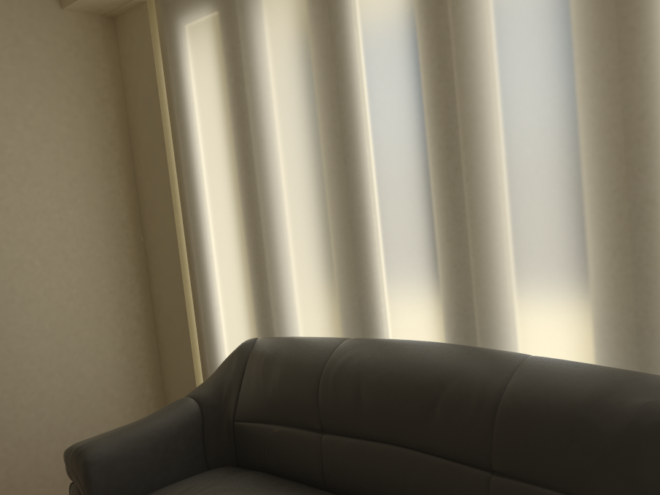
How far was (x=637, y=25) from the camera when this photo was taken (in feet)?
6.07

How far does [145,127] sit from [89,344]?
1.24m

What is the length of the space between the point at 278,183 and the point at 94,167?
126 centimetres

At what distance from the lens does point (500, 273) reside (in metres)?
2.24

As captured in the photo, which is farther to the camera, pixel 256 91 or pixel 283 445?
pixel 256 91

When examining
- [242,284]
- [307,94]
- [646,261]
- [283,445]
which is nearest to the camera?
[646,261]

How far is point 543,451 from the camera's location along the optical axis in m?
1.75

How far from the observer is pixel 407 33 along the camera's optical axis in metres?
2.36

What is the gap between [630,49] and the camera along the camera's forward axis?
187 centimetres

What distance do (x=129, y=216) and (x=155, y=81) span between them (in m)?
0.78

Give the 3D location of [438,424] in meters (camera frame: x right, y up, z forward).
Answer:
(0.33, -0.54, 1.98)

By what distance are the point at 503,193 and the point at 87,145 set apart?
2.38 m

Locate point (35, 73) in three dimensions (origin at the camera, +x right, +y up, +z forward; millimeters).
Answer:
(-1525, 903, 3342)

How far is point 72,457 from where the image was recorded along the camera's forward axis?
92.9 inches

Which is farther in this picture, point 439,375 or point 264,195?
point 264,195

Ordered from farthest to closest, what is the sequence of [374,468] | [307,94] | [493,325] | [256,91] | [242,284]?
[242,284] → [256,91] → [307,94] → [493,325] → [374,468]

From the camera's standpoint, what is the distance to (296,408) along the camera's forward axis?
2396mm

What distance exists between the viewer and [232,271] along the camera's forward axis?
3227 millimetres

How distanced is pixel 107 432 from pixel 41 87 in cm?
189

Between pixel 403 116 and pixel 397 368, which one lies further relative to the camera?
pixel 403 116

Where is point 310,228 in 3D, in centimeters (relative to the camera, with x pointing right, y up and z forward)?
(-8, 8, 282)

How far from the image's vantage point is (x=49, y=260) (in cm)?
337

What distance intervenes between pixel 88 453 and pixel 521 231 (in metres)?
1.74
